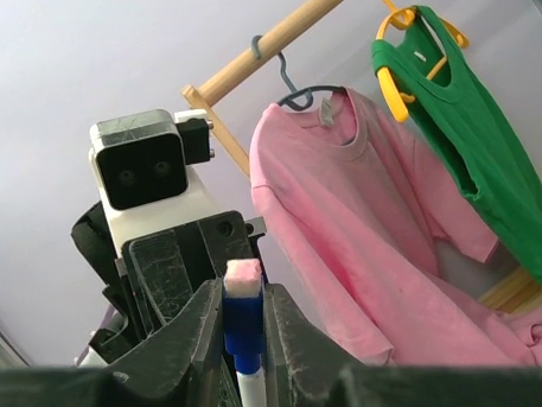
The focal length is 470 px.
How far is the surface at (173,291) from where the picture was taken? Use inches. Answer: 8 in
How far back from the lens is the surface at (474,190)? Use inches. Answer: 20 in
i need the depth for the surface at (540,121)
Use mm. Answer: 798 mm
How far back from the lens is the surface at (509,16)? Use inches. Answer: 31 in
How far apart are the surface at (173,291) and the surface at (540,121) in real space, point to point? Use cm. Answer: 79 cm
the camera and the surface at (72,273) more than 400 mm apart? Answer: yes
